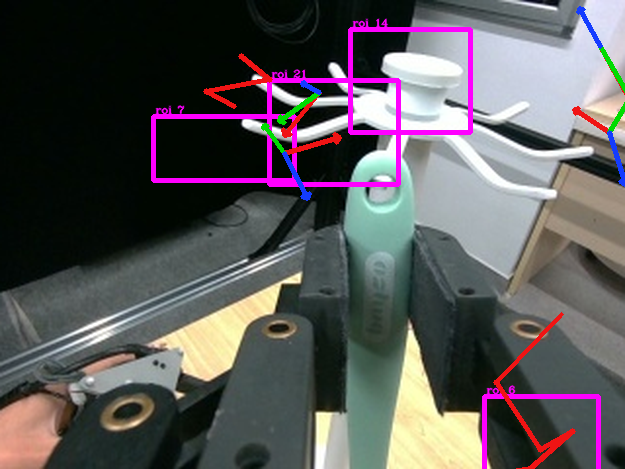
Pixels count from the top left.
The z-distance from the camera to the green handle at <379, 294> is 0.11m.
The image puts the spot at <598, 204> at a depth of 1.27m.
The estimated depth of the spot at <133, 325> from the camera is 1.42m.
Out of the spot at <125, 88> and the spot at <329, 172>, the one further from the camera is the spot at <329, 172>.
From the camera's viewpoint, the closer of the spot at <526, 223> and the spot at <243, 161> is the spot at <526, 223>.
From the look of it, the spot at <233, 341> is 0.58m from the camera.
